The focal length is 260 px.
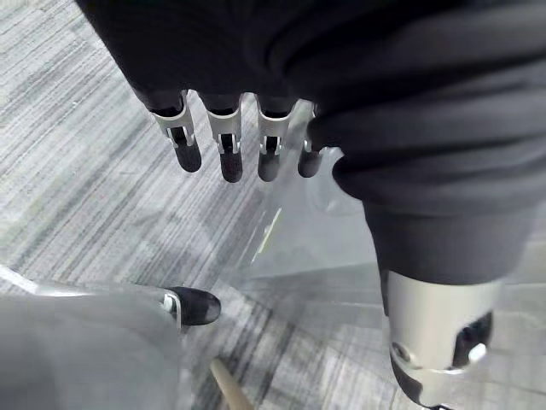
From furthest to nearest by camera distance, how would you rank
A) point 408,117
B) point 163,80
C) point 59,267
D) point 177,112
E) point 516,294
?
1. point 59,267
2. point 516,294
3. point 177,112
4. point 163,80
5. point 408,117

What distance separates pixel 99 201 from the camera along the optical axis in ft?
1.758

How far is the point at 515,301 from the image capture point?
18.2cm

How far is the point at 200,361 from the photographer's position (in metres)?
0.518

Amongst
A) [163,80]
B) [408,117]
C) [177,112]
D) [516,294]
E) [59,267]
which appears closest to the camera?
[408,117]

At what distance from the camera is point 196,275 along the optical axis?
552mm

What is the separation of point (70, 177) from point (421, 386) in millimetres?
668

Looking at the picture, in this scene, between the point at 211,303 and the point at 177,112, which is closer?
the point at 177,112

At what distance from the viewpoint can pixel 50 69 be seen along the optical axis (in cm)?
57.6

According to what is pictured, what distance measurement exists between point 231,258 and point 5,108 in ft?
1.855

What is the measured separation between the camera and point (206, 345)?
20.77 inches

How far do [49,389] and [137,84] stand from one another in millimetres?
162

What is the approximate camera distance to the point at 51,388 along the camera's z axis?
0.448ft

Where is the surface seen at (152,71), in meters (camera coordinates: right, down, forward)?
(-0.039, -0.044, 0.080)

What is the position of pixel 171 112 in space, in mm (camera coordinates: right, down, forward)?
(-53, -49, 127)

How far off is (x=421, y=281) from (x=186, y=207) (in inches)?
22.38

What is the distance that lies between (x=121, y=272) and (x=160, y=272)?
0.071 meters

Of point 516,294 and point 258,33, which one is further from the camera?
point 516,294

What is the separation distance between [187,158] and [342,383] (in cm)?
64.2

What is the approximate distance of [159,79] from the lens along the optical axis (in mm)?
84

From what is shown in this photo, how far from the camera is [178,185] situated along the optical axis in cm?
58.4

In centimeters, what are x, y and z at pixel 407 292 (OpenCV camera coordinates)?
(3.5, 2.2, 7.0)

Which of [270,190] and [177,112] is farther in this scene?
[270,190]
